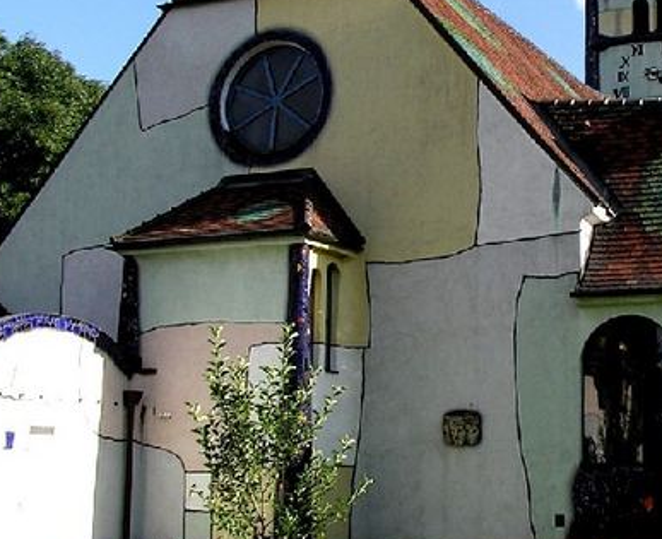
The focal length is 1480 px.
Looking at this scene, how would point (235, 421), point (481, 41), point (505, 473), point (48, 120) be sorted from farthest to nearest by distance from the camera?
point (48, 120) > point (481, 41) > point (505, 473) > point (235, 421)

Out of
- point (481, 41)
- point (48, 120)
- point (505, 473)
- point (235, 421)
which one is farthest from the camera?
point (48, 120)

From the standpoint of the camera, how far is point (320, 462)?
34.8ft

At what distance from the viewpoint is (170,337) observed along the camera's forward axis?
22522mm

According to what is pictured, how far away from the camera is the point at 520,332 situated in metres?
21.8

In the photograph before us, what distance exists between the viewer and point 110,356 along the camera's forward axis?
2191cm

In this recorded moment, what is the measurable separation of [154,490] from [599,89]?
2062 centimetres

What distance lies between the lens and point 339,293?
23000mm

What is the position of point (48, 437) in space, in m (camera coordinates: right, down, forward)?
(-3.77, 2.25, 20.36)

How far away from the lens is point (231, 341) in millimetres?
21980

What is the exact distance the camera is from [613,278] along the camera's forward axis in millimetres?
21328

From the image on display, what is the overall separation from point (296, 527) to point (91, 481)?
1155cm

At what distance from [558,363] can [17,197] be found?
19957 mm

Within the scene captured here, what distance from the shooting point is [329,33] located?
24152 mm

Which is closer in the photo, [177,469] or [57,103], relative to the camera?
[177,469]

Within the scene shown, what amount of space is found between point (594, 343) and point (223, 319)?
5.50m

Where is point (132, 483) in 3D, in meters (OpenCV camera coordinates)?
(-2.91, 3.16, 22.31)

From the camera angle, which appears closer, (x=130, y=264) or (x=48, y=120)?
(x=130, y=264)

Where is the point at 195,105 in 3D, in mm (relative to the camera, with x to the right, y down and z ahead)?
(-2273, -2780, 25319)

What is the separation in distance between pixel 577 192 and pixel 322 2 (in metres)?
5.59

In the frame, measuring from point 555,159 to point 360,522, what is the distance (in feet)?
20.7

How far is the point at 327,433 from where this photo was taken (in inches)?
875

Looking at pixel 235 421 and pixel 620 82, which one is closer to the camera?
pixel 235 421
